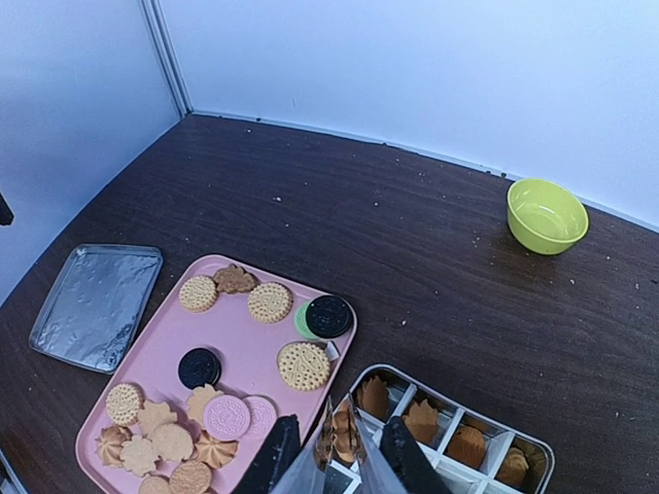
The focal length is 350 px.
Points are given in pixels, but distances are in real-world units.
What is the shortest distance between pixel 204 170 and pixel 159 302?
0.256 metres

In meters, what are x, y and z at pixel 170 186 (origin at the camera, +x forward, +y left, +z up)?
(0.540, 0.276, 0.097)

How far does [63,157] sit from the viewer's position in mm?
507

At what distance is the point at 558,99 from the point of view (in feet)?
1.272

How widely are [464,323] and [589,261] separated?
0.212 m

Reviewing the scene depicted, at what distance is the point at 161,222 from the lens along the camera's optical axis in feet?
1.588

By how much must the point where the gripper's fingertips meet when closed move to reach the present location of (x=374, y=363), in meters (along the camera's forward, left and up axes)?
(0.239, -0.038, -0.064)

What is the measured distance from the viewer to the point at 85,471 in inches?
9.61

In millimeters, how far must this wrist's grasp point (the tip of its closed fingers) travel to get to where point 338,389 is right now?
239

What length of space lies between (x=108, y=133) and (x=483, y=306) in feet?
2.388

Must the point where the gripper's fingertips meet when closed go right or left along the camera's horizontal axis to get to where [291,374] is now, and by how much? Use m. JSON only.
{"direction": "left", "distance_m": 0.041}

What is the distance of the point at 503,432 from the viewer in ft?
0.770

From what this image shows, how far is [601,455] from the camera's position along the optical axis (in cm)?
23.1

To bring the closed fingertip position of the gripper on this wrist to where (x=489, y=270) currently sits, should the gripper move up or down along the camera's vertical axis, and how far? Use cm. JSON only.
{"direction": "up", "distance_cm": 2.4}

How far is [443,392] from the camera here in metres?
0.304

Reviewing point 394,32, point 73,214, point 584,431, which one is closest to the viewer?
point 584,431

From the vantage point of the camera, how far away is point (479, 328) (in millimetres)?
343

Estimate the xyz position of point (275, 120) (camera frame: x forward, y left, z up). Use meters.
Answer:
(0.669, 0.119, 0.248)

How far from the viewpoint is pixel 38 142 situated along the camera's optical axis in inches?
17.63

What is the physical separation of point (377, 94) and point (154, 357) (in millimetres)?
493

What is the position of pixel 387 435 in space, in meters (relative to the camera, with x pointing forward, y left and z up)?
(0.078, -0.013, -0.048)

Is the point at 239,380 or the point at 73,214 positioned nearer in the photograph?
the point at 239,380

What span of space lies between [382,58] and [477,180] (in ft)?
0.766

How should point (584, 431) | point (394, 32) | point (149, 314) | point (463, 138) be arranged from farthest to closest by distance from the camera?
point (463, 138), point (394, 32), point (149, 314), point (584, 431)

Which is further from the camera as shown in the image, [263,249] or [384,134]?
[384,134]

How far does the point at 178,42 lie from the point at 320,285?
1.989ft

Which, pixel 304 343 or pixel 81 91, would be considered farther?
pixel 81 91
